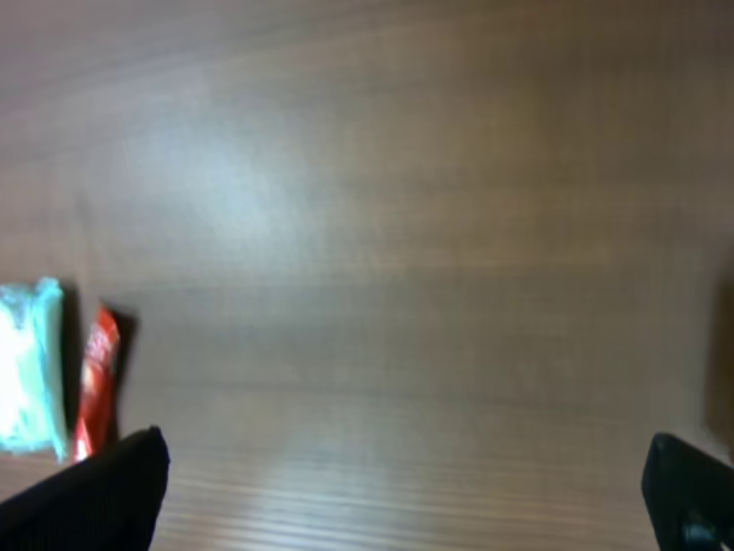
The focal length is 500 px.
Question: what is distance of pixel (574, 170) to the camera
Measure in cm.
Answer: 26.1 centimetres

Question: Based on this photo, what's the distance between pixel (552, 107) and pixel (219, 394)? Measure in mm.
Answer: 284 millimetres

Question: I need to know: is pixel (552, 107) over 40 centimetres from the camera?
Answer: no

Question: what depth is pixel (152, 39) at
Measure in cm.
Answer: 35.0 centimetres

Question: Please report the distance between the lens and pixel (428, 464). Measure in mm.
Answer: 305 millimetres

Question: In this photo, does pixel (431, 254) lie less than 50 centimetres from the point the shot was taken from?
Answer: yes

